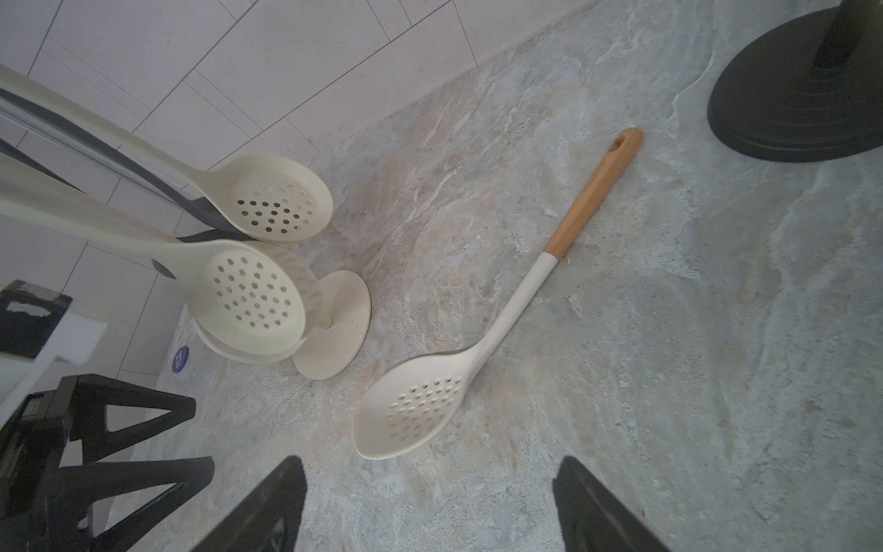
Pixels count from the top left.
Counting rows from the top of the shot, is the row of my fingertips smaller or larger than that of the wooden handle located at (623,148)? Larger
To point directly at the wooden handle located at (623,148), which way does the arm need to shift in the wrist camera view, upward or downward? Up
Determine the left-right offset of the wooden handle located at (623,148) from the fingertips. 17.0 centimetres to the right
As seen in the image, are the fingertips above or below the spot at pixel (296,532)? Above
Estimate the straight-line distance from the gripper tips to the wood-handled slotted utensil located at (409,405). Roughly 20.0 centimetres
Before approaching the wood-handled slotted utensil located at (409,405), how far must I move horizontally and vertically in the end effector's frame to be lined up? 1.9 centimetres to the left, 12.9 centimetres down
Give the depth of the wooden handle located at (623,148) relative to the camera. Roughly 27.1 centimetres
